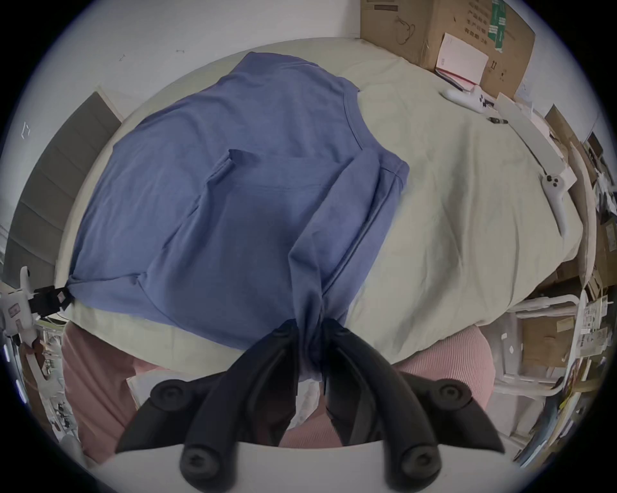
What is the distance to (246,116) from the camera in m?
0.190

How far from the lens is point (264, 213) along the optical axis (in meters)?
0.149

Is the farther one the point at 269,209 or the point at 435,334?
the point at 269,209

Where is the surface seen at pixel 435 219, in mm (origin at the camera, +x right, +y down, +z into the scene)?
(104, -22, 125)

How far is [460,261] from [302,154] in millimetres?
168

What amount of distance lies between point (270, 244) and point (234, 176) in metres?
0.084

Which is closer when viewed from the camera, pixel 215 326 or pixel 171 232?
pixel 215 326

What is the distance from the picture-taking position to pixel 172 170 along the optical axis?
176 mm

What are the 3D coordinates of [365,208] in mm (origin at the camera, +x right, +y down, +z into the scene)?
(44, -30, 134)

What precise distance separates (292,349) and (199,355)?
0.352ft

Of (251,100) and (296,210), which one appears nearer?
(296,210)

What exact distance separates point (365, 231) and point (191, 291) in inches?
5.91

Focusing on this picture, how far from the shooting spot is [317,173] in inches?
6.02

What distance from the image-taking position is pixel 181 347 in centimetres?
12.6

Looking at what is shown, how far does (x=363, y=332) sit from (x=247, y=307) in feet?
0.277

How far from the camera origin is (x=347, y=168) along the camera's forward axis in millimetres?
143

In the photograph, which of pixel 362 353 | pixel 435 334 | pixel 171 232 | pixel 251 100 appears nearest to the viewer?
pixel 362 353

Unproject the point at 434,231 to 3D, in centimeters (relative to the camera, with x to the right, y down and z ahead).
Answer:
(10.0, -1.2, 12.2)

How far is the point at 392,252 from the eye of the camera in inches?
4.81

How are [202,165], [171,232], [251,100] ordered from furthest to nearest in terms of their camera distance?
[251,100], [202,165], [171,232]

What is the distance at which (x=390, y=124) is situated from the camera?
0.561 feet

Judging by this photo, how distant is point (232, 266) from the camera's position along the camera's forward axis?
0.137 m

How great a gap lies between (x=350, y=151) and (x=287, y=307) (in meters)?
0.150
